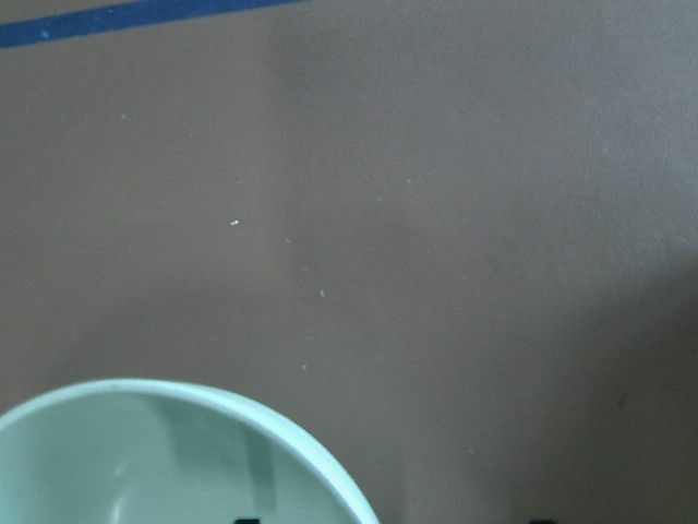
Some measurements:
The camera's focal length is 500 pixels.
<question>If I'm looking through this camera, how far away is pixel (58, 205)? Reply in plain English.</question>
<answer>Relative to the camera, pixel (58, 205) sits at a depth of 188 mm.</answer>
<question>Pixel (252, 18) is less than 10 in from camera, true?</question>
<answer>yes</answer>
